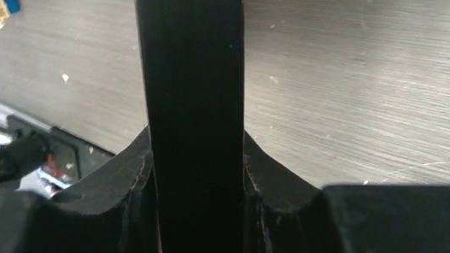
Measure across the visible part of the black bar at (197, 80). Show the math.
Physical span ≈ 2.2 cm
Edge pixels: (144, 80), (242, 80)
Span in the image = 242 - 144 = 98 px
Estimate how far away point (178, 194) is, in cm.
9.2
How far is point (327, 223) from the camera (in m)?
0.04
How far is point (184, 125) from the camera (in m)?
0.09
